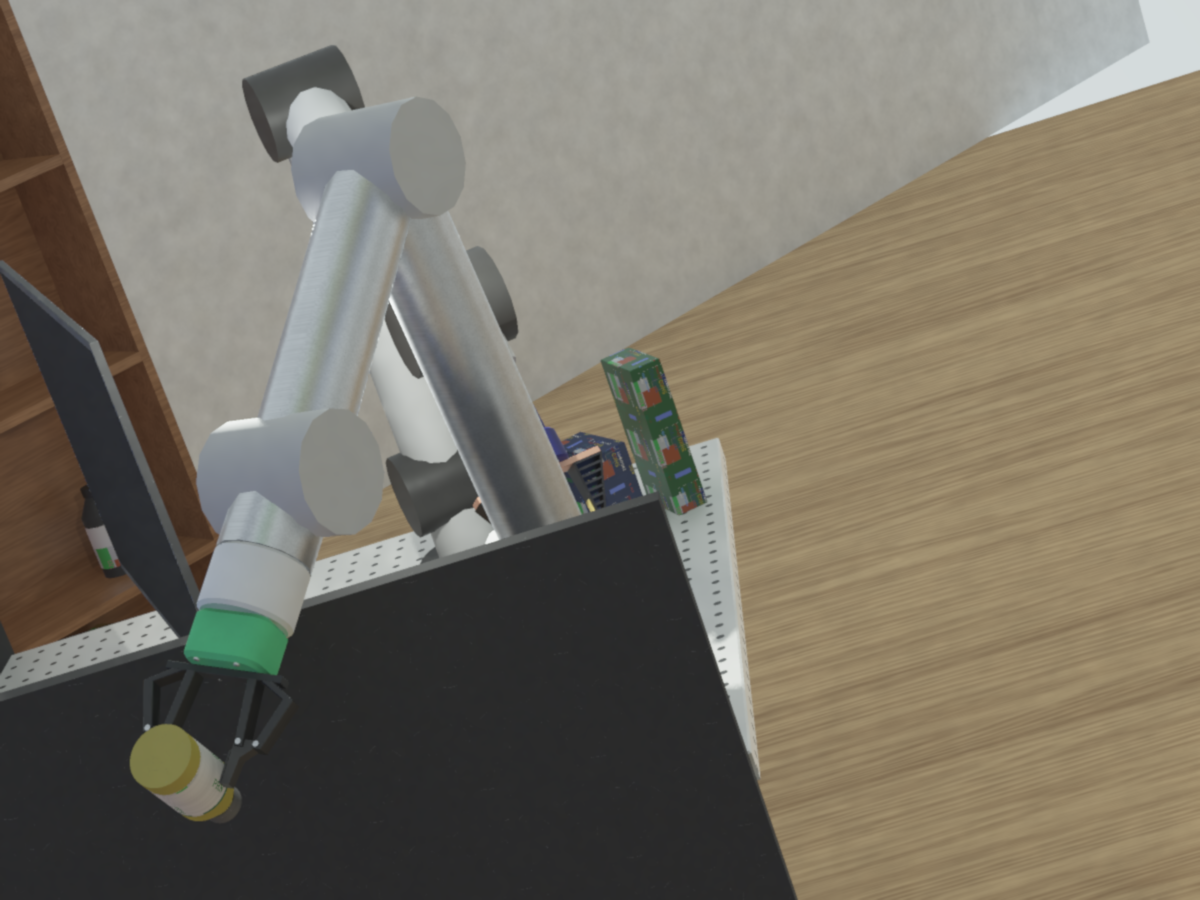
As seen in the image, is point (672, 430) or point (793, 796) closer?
point (672, 430)

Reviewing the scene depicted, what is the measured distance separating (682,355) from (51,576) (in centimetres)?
249.8

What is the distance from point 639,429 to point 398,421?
264mm

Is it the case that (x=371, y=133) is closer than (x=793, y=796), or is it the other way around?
(x=371, y=133)

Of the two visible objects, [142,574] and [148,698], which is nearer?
[148,698]

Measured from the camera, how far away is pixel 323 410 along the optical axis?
6.474 ft

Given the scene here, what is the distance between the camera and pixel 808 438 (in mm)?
5213

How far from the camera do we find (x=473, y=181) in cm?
594.9

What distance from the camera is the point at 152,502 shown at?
2.40 metres

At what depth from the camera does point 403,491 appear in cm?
282.5

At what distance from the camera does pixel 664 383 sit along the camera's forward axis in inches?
111.21

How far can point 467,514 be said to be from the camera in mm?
2831

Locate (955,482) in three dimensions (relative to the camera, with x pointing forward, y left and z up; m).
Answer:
(4.729, -0.639, -0.058)

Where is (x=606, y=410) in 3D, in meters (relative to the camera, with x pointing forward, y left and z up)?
(5.827, -0.014, 0.087)

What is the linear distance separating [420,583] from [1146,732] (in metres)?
1.83

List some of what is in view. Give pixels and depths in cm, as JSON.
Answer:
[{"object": "bottle", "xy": [183, 774], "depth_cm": 186.1}]

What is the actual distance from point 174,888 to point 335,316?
0.49m

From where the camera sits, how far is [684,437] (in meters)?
2.85
